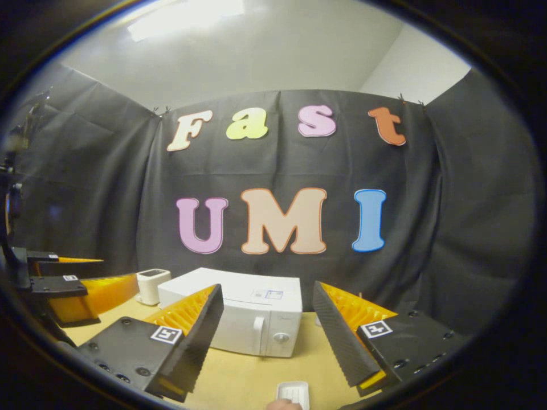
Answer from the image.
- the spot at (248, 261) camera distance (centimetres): 73.6
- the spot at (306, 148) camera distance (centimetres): 81.1
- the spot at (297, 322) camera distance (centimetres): 34.8
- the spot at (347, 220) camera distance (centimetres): 73.3
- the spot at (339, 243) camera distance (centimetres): 71.8
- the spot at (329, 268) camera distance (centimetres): 70.0
